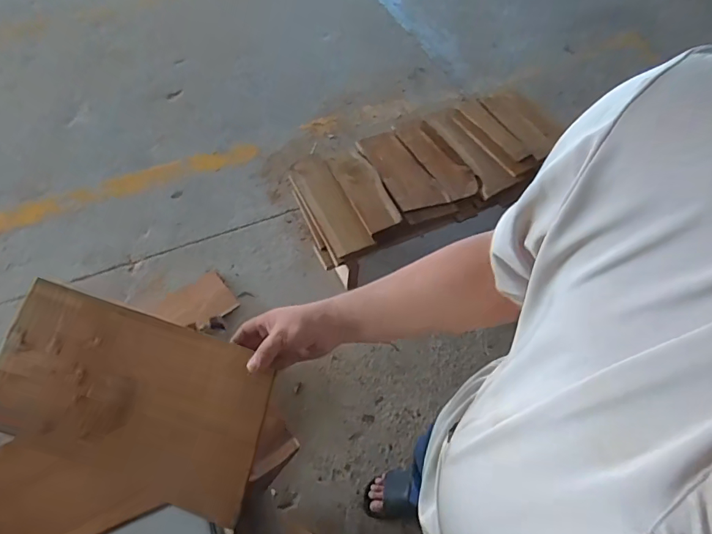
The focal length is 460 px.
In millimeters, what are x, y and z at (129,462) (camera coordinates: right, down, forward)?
(-287, 246, 595)

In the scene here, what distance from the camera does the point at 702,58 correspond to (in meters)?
0.22

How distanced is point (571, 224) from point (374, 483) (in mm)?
1255

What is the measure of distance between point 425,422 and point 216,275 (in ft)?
2.92

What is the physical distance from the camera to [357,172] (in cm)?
166.1

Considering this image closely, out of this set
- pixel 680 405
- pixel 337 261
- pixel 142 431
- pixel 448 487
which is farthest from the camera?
pixel 337 261

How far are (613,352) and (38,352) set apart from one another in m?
0.68

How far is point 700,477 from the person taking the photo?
0.22 meters

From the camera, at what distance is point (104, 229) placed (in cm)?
189.8

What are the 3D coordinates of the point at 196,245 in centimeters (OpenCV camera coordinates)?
(-62.3, -8.6, 178.0)

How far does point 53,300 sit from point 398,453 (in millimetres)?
1065

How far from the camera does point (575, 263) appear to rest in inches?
10.52

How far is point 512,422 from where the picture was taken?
0.33m

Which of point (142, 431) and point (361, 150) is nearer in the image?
point (142, 431)

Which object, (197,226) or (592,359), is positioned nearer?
(592,359)

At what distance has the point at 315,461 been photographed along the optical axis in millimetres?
1370

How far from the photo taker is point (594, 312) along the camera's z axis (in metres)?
0.26

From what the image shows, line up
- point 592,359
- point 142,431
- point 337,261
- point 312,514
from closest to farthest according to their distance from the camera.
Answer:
point 592,359
point 142,431
point 312,514
point 337,261

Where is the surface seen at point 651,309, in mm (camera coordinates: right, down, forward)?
(146, 21, 229)

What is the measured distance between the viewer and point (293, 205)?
76.39 inches

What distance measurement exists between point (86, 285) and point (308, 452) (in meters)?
0.98

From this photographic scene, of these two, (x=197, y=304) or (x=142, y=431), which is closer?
(x=142, y=431)

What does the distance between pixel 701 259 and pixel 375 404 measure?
52.32 inches
